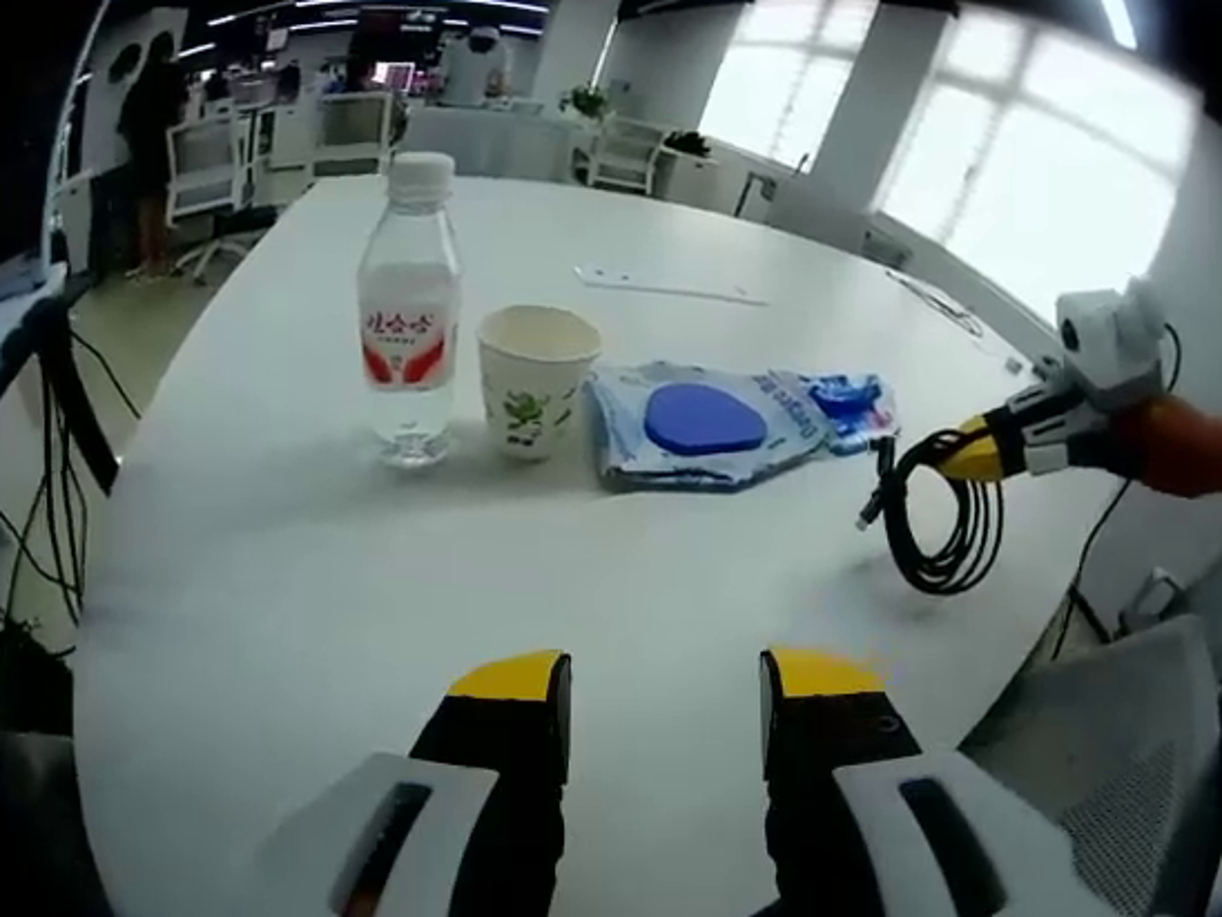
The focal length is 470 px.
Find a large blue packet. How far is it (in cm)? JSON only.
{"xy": [710, 420], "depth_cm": 36.7}
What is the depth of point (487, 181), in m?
0.84
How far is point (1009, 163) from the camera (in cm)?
176.7
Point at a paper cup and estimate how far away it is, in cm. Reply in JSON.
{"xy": [536, 380], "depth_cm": 24.6}
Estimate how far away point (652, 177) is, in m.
2.98
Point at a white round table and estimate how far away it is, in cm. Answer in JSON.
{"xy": [275, 587], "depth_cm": 16.7}
